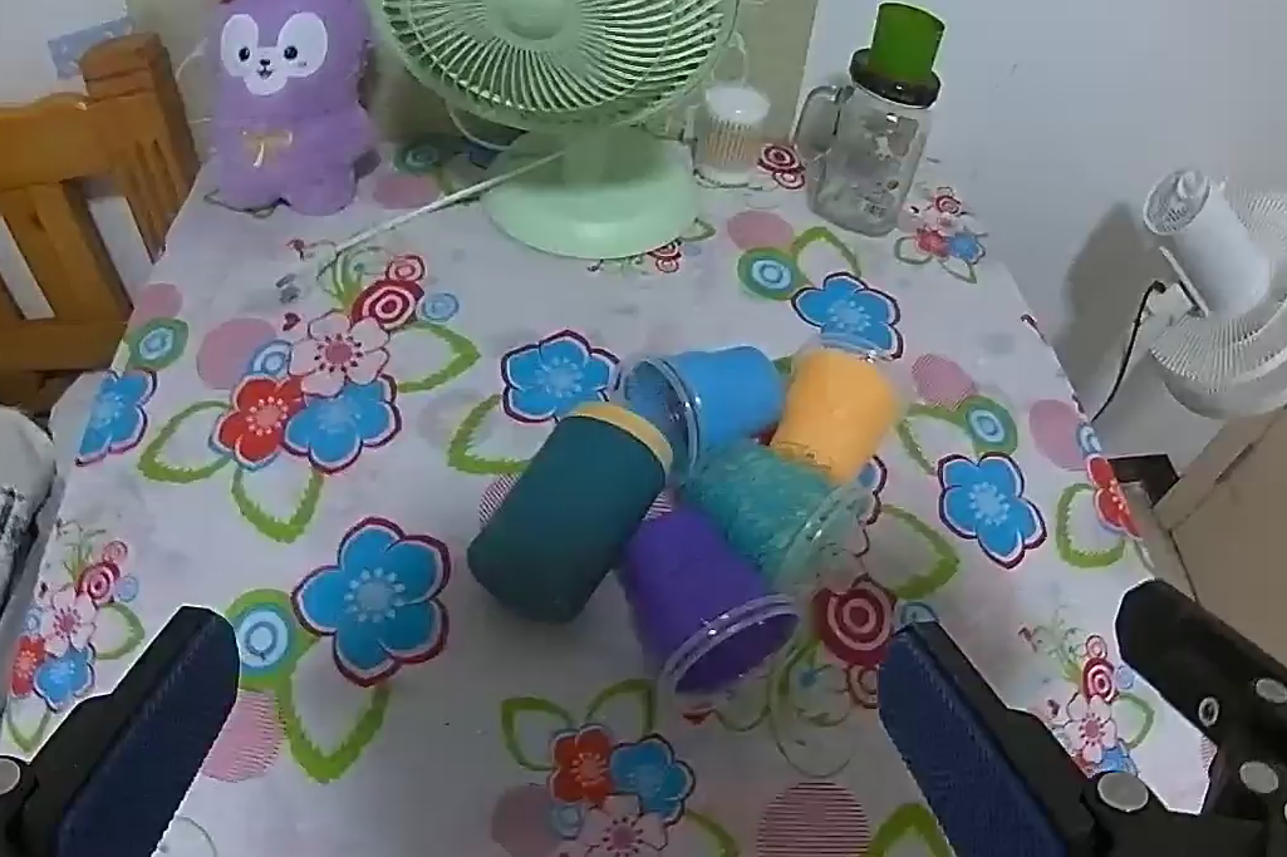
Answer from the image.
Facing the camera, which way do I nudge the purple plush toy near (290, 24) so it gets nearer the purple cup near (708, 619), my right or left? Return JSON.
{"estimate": "left"}
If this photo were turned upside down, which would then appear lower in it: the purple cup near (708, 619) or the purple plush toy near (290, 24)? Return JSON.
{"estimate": "the purple plush toy"}
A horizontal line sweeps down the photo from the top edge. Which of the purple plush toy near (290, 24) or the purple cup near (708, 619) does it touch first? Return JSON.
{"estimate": "the purple plush toy"}
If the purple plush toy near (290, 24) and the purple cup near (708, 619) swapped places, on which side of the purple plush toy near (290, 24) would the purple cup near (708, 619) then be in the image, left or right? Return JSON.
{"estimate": "left"}
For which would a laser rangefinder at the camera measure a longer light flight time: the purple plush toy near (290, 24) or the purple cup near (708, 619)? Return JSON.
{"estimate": "the purple plush toy"}
